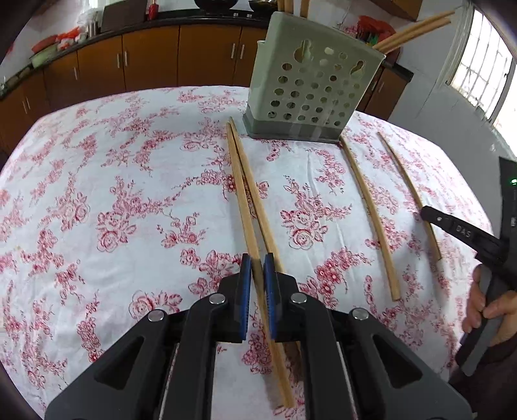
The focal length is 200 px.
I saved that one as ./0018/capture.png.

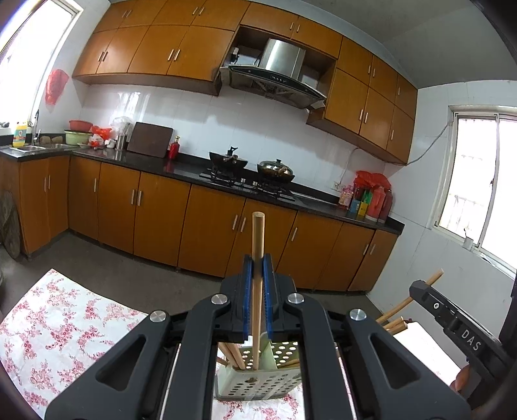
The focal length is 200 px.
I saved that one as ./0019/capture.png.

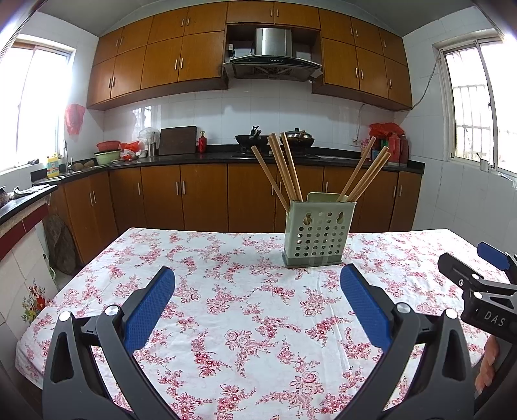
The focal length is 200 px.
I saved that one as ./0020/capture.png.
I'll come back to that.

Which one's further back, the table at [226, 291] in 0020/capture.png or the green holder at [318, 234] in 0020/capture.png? green holder
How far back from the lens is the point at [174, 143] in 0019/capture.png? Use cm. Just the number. 156.2
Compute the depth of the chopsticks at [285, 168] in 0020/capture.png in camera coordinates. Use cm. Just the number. 30.6
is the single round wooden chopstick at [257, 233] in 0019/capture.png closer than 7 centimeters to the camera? No
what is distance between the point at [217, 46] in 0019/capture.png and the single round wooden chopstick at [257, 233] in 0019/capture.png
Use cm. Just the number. 165.4
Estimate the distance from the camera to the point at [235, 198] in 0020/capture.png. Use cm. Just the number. 151.3
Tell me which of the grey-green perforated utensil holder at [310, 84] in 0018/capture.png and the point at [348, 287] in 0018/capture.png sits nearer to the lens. point at [348, 287] in 0018/capture.png
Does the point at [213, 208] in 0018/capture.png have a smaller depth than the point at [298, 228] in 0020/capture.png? Yes
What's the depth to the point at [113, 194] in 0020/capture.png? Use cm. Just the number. 145.9
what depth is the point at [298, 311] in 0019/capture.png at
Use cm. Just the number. 7.0
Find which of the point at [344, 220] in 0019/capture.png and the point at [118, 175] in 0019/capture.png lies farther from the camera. point at [344, 220] in 0019/capture.png
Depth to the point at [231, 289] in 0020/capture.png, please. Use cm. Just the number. 31.6
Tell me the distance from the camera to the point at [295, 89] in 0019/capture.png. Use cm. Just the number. 126.1
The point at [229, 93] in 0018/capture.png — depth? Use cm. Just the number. 26.7
